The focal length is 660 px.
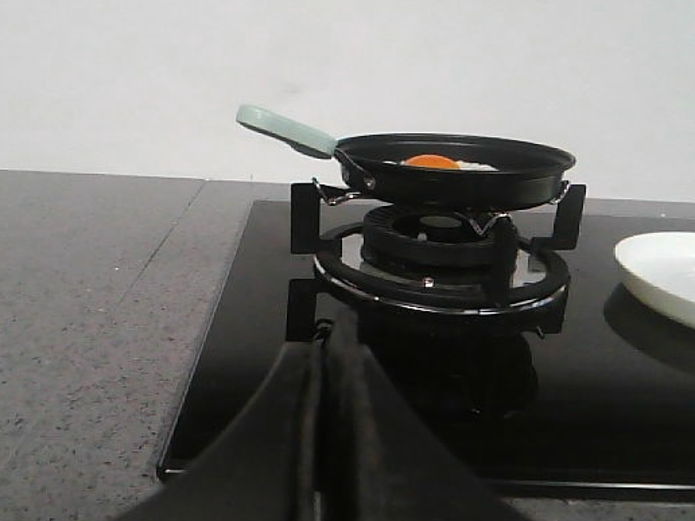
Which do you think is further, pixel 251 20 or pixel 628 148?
pixel 628 148

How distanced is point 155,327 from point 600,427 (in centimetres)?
23.5

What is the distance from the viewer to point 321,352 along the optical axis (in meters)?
0.123

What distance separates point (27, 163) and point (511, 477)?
2.048 feet

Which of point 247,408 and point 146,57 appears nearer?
point 247,408

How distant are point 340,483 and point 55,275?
1.309 feet

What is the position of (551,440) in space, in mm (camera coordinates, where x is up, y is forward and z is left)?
(-77, 290, -87)

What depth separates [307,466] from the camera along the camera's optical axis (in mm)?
84

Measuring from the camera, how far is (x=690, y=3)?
2.245 feet

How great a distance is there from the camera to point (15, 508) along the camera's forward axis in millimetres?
236

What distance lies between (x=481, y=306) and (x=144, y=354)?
19.7cm

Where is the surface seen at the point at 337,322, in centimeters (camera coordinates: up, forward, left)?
(-3.6, 38.8, 0.6)

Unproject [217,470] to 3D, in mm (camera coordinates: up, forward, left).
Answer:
(-24, 76, 15)

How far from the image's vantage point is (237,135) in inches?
27.69

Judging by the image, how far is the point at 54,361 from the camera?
0.333 m

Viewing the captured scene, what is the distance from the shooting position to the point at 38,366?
1.074 ft

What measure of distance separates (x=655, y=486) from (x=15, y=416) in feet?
0.868

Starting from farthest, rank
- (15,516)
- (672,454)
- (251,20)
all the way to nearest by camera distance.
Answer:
(251,20) → (672,454) → (15,516)

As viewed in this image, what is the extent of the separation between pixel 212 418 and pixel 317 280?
0.568 feet

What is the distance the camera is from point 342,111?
2.295 feet

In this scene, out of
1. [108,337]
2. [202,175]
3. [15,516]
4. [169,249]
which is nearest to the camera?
[15,516]

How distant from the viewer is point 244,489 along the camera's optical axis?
71mm

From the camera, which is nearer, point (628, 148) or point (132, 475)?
point (132, 475)
